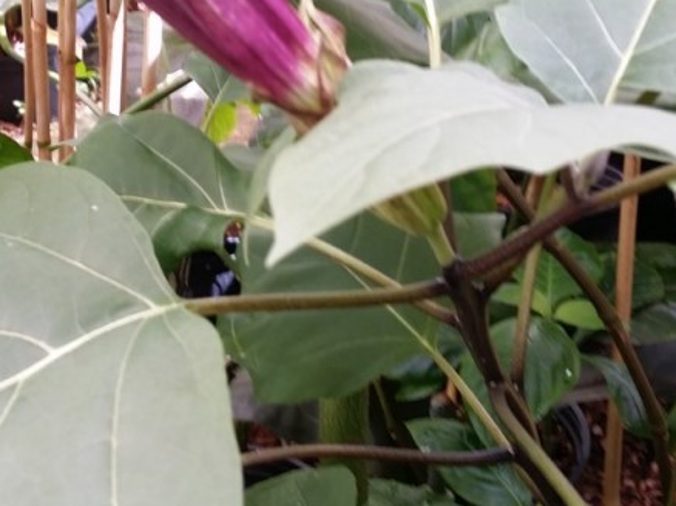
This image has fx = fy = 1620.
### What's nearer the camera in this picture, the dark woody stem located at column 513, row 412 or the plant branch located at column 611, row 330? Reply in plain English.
The dark woody stem located at column 513, row 412 and the plant branch located at column 611, row 330 differ in depth, and the closer of them is the dark woody stem.

